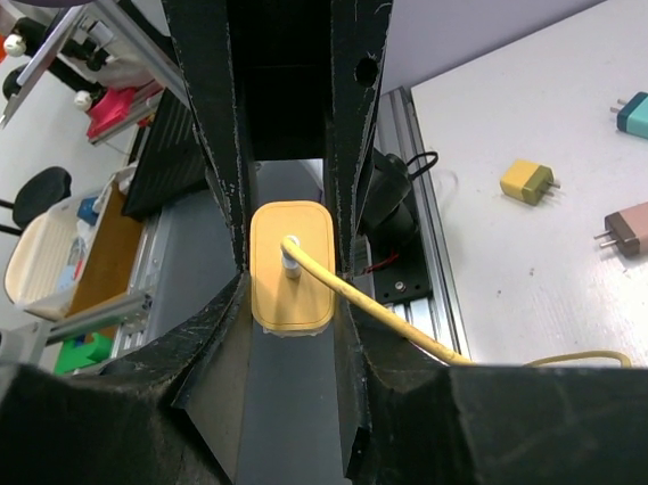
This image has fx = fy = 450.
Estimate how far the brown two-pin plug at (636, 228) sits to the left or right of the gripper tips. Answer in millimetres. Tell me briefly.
Best guess: 320 millimetres right.
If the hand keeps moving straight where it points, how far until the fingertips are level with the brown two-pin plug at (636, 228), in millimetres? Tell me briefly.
197 millimetres from the fingertips.
